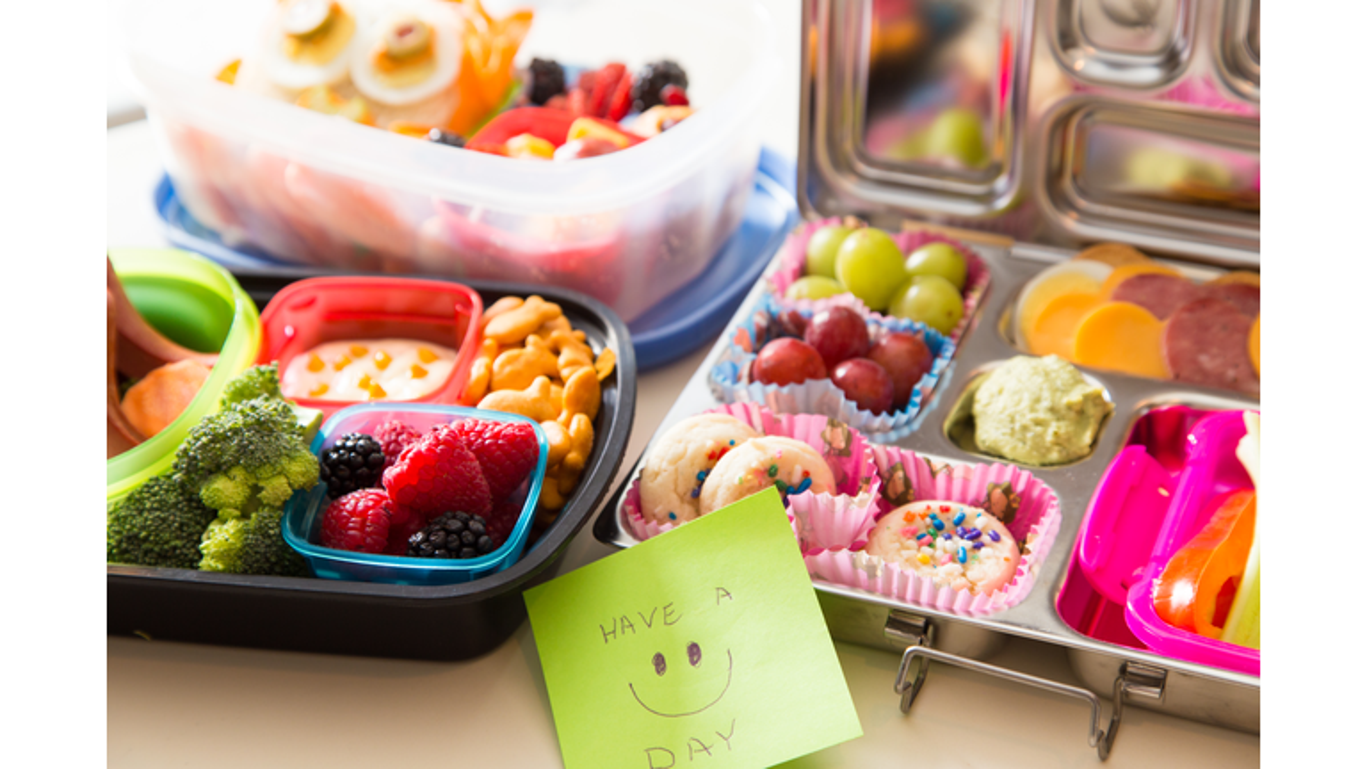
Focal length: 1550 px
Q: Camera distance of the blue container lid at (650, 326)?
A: 63.6 cm
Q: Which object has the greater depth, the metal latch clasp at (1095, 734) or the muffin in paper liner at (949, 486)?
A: the muffin in paper liner
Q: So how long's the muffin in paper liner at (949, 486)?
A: 8.5 cm
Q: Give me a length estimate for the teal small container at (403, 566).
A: 7.9 cm
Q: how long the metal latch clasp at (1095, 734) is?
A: 8.0 cm
